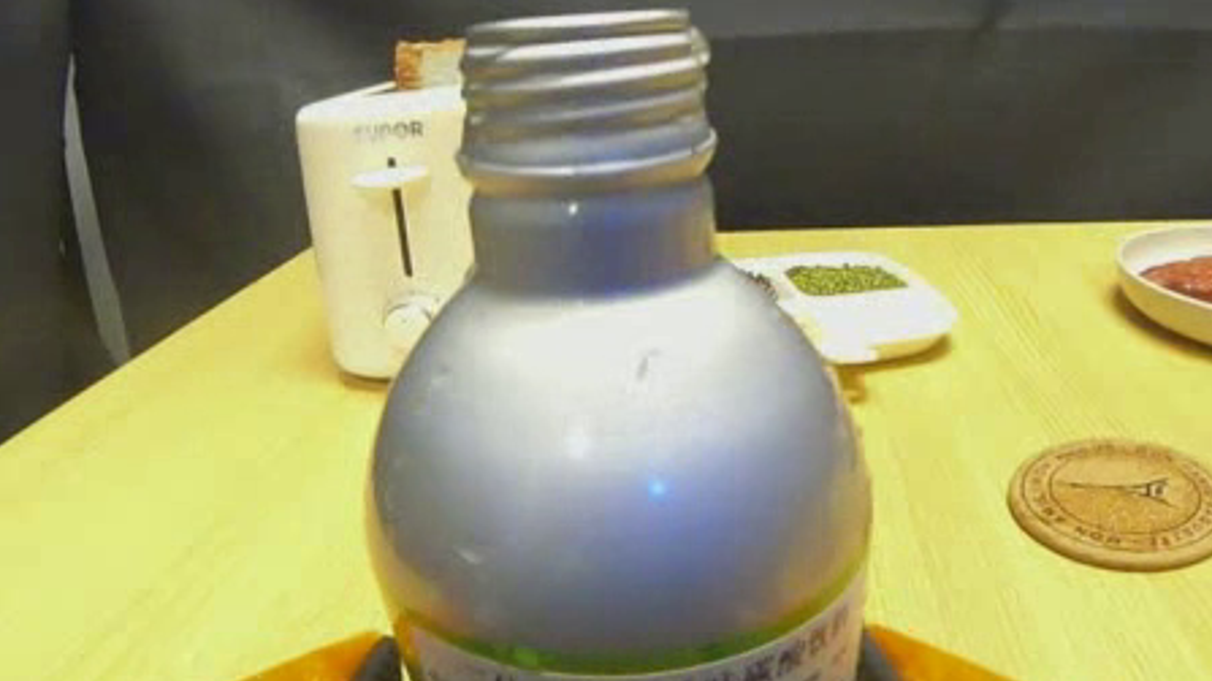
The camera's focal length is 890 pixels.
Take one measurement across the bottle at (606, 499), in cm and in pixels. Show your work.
Real size ≈ 6.1 cm
Opposite edges: (370, 499), (869, 499)
Size in pixels = 869 − 370 = 499 px
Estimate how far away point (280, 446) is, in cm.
38.1
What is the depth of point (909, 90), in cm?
68.2
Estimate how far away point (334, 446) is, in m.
0.379
